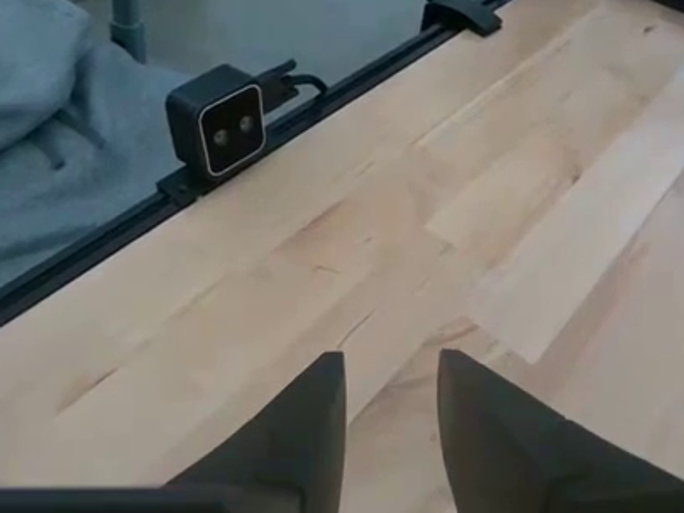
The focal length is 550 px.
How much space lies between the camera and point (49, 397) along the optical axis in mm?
236

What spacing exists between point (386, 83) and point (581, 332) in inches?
8.76

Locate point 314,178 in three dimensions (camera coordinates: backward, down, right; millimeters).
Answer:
(-332, -46, -17)

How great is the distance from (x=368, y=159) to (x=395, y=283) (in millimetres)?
96

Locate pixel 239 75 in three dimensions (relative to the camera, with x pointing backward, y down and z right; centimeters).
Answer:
(-30.1, -9.7, -5.5)

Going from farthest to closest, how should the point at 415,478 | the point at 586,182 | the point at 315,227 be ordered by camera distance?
the point at 586,182 → the point at 315,227 → the point at 415,478

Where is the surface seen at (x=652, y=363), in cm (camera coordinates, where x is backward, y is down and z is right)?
(-26.7, 5.3, 15.3)

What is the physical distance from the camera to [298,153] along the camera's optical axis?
0.346 meters

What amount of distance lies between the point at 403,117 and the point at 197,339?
0.682ft

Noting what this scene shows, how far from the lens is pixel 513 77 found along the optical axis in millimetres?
416

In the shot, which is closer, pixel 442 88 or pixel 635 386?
pixel 635 386

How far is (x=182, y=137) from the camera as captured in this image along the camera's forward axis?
0.298 m

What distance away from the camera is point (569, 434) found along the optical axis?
0.070m

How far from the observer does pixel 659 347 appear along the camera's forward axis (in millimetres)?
273

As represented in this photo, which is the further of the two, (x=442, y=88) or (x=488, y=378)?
(x=442, y=88)

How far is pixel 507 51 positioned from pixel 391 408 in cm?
32.0

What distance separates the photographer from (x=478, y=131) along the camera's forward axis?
0.373 m

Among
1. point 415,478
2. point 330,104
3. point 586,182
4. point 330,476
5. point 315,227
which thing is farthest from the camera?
point 330,104

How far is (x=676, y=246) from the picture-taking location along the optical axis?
31.8cm

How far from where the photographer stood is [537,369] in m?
0.261

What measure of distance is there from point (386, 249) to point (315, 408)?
22.8 centimetres

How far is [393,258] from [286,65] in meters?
0.136

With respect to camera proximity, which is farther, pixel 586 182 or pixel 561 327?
pixel 586 182
